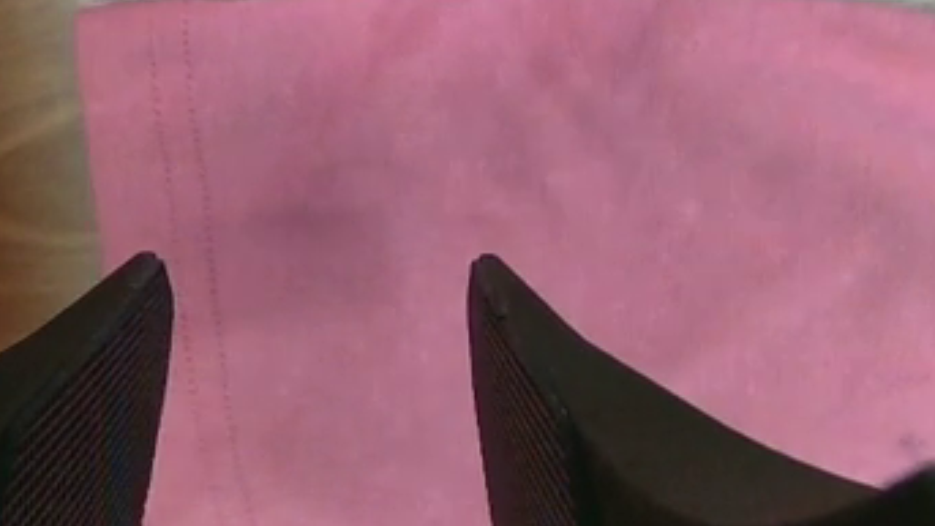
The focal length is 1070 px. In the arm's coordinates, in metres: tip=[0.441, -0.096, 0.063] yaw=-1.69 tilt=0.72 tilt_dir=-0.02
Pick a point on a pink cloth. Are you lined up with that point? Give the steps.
Pink cloth: pixel (900, 241)
Spot straight below the gripper: (344, 210)
Error right in the picture ~ 0.098 m
Error up in the picture ~ -0.004 m
Picture right, in the arm's axes = (cos(yaw), sin(yaw)) = (cos(-1.69), sin(-1.69)) = (-0.119, -0.993)
Picture up, in the arm's axes = (-sin(yaw), cos(yaw)) = (0.993, -0.119)
Move = error right * picture right + error up * picture up = 0.098 * (-0.119, -0.993) + (-0.004) * (0.993, -0.119) = (-0.016, -0.097) m
New position = tip + move = (0.441, -0.096) + (-0.016, -0.097) = (0.425, -0.193) m
Distance to move = sqrt((-0.016)**2 + (-0.097)**2) = 0.098 m
Lined up (within 0.02 m)? 0.098 >= 0.02, so no
